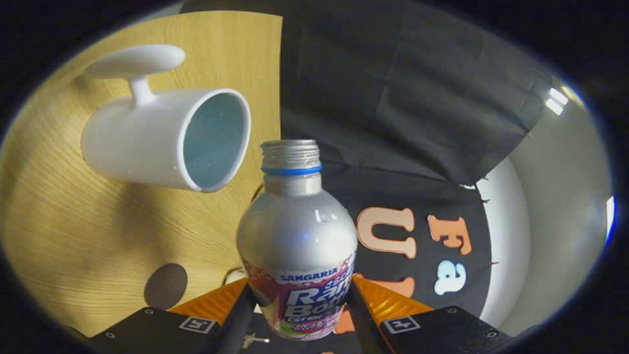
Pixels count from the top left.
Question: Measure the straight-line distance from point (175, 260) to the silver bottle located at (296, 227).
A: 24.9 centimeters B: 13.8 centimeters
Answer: A

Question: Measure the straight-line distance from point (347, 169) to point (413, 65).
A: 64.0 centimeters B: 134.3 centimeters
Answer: A

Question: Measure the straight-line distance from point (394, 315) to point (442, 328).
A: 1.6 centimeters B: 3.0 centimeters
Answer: B

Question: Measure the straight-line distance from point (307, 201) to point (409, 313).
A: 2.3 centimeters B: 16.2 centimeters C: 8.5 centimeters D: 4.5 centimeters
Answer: C

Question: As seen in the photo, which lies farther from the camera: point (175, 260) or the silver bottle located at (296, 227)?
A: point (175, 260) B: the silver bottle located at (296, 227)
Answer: A

